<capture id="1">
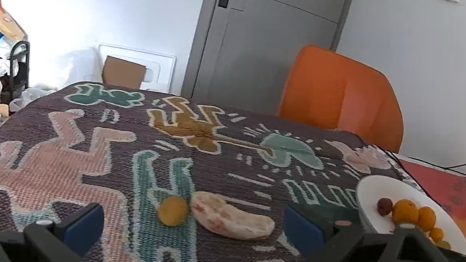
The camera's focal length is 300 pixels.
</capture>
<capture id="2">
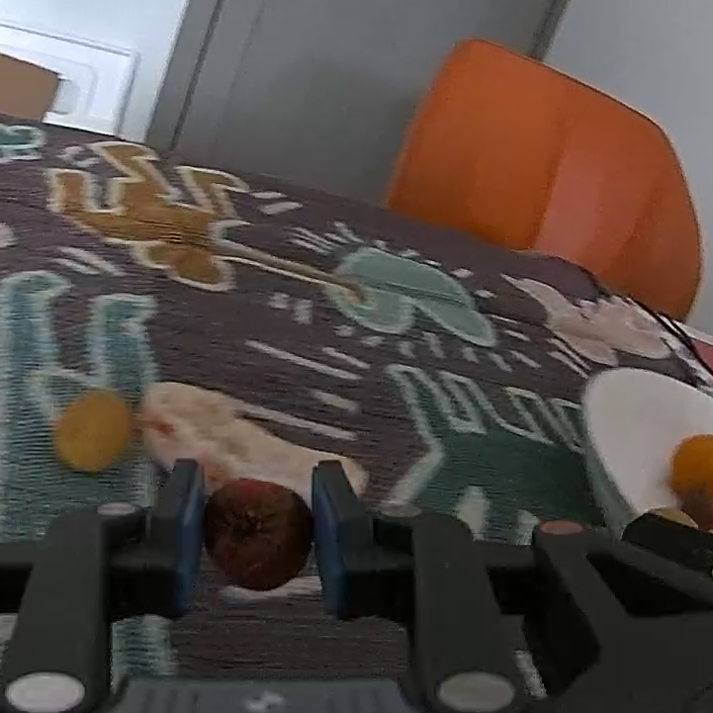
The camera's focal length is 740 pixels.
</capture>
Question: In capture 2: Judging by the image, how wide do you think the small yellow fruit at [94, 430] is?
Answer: 1.2 inches

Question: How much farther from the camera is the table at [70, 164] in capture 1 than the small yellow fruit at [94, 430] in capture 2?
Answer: 2.6 inches

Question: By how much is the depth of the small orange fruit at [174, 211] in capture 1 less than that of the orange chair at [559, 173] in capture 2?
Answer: 24.3 inches

